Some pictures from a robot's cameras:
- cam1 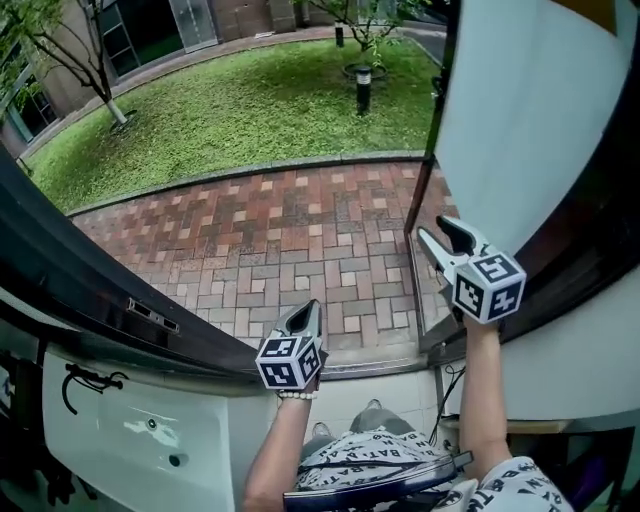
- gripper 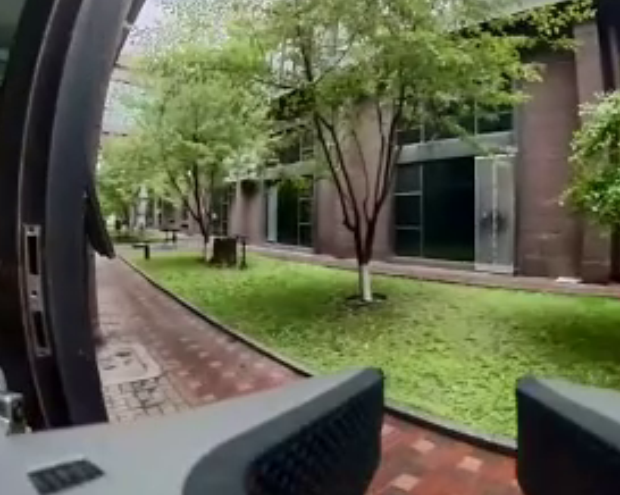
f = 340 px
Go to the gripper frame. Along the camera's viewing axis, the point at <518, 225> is 5.69 metres out.
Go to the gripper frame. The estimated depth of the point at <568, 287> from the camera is 4.34 metres.
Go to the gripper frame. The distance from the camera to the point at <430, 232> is 7.52 metres.
